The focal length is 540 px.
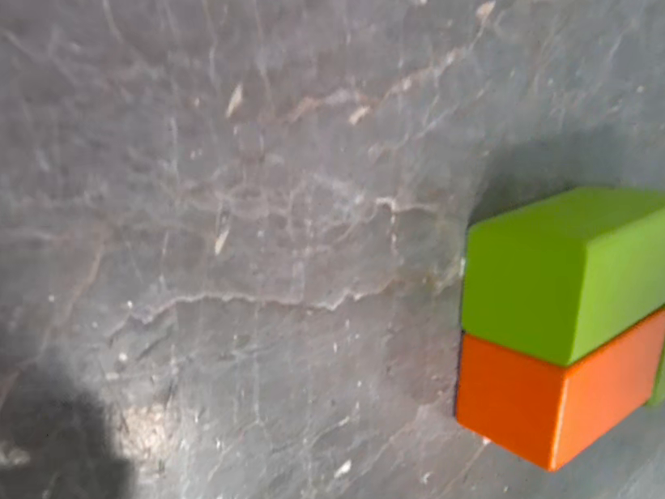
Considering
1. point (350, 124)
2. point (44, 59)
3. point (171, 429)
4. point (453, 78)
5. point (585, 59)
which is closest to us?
point (44, 59)

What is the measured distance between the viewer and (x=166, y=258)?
0.096 meters

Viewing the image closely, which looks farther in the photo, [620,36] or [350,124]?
[620,36]

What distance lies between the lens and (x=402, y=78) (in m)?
0.134

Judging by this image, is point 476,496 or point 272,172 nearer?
point 272,172

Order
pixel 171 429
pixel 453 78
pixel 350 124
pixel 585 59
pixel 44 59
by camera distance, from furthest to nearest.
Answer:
pixel 585 59 > pixel 453 78 > pixel 350 124 > pixel 171 429 > pixel 44 59

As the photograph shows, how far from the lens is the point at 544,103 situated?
0.181 meters

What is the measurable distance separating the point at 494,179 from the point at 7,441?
14.0 centimetres

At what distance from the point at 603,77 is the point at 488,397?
0.102 meters

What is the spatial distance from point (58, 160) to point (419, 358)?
11.4 cm

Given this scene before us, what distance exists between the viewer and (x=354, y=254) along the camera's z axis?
13.4 centimetres

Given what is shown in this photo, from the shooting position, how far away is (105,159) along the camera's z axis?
8.4 centimetres

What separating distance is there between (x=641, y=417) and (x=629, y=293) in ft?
0.558

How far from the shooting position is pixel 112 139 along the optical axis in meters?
0.085

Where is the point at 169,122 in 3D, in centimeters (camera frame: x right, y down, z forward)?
(-2.9, -2.1, 9.2)

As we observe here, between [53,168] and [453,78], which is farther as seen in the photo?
[453,78]

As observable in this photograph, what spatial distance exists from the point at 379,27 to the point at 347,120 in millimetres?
19

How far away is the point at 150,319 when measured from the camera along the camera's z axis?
96 millimetres

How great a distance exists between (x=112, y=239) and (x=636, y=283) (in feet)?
0.466

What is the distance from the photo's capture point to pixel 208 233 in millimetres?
102

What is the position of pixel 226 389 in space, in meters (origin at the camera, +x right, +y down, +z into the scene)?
(-0.023, 0.028, 0.113)

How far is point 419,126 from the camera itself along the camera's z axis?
0.142 meters

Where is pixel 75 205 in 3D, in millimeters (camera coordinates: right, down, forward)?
(-42, -7, 82)
